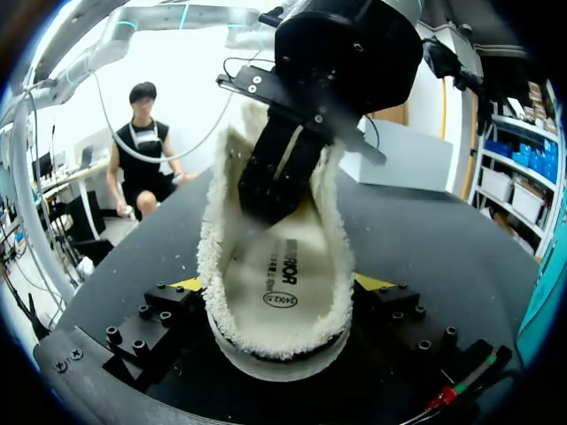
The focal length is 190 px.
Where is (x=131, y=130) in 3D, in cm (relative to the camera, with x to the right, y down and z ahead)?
(-96.7, -50.7, 82.1)

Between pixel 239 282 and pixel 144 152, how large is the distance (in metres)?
1.265

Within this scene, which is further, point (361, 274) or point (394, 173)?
point (394, 173)

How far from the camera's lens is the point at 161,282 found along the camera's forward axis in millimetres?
117

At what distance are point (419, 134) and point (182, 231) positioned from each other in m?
0.484

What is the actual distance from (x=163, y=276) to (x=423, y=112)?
181.4 cm

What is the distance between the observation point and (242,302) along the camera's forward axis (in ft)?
0.269

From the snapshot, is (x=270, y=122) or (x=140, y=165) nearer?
(x=270, y=122)

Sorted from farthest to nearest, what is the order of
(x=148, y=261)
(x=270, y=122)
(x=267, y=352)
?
(x=148, y=261), (x=270, y=122), (x=267, y=352)

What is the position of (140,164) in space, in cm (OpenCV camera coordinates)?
(-91.0, -29.2, 91.7)

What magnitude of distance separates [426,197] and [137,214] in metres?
1.433

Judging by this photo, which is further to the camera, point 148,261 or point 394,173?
point 394,173

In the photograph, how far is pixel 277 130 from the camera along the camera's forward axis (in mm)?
112

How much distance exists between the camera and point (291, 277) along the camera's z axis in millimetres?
105

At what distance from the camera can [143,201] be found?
877mm

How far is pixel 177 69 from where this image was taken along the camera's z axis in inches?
46.59

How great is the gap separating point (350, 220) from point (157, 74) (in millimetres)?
2140

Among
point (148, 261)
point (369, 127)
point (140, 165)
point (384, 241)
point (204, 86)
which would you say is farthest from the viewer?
point (204, 86)

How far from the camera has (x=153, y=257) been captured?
0.469 ft

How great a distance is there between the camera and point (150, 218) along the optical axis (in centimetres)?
21.1

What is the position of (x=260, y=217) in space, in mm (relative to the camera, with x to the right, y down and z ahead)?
(-16, 5, 130)

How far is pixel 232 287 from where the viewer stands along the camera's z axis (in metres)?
0.091

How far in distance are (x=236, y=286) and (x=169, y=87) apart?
199.3 cm
